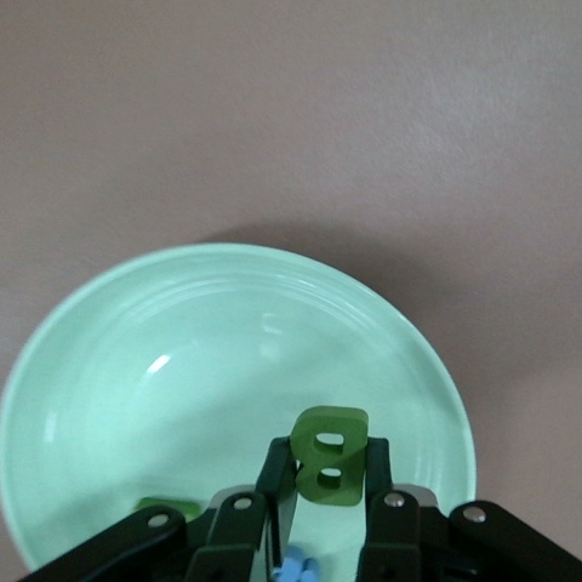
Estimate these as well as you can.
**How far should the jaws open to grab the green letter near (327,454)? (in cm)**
2 centimetres

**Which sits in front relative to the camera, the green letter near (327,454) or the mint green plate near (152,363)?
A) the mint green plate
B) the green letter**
B

